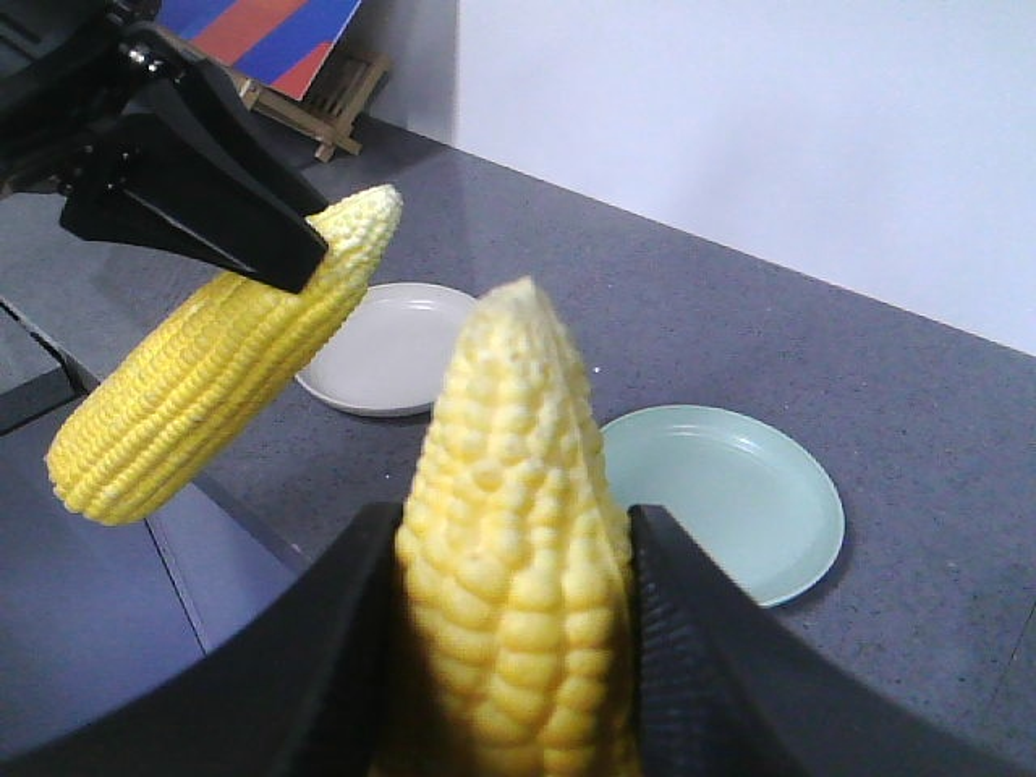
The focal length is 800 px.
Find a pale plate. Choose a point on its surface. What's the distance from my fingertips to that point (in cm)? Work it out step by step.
Where the fingertips would meet: at (521, 564), depth ~ 12.0 cm
Pale plate: at (738, 484), depth ~ 65.7 cm
Forward = object depth - fingertip depth = 65.7 - 12.0 = 53.7 cm
Right of the fingertips ~ 17.7 cm
Down from the fingertips ~ 6.9 cm
Distance = sqrt(forward**2 + right**2 + down**2) = sqrt(53.7**2 + 17.7**2 + 6.9**2) = 57.0 cm
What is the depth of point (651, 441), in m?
0.690
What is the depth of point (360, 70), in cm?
121.9
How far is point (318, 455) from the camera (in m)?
0.716
